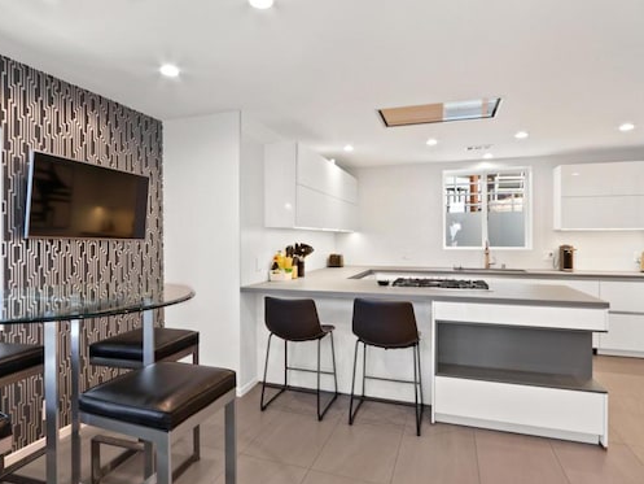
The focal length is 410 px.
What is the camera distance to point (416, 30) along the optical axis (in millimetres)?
2111

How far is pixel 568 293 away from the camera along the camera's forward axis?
3.01 meters

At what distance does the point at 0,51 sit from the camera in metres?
2.26

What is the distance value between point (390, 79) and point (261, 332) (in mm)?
2387

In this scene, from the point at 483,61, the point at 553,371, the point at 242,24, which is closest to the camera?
the point at 242,24

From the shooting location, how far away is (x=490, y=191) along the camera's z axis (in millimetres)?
5762

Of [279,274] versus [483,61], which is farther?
[279,274]

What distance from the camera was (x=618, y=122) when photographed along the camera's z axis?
3804 mm

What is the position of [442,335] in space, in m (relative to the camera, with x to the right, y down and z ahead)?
(0.94, 0.73, 3.22)

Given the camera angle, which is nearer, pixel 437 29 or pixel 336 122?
pixel 437 29

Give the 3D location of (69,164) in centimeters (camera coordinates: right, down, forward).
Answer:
(-168, -52, 265)

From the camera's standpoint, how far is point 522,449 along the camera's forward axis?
2.63 m

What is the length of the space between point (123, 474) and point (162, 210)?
6.98ft

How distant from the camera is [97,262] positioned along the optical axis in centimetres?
299

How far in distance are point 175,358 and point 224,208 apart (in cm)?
150

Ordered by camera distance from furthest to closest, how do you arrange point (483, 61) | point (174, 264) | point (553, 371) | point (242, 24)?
point (174, 264), point (553, 371), point (483, 61), point (242, 24)

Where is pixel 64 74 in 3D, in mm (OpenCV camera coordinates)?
(-1699, -1101, 2616)

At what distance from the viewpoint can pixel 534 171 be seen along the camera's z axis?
5.42m

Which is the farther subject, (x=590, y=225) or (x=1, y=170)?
(x=590, y=225)

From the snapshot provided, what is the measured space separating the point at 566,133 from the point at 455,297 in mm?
2475

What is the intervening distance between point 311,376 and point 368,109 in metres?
2.33

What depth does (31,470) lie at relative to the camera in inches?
92.1

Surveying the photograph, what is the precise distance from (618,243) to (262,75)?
4.91 m
